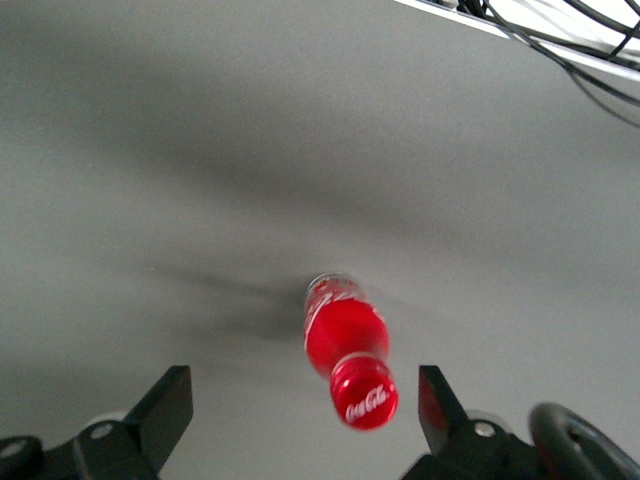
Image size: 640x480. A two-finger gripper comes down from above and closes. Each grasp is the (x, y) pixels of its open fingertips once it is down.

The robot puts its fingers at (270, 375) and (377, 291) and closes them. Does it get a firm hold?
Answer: No

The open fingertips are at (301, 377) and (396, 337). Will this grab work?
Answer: Yes

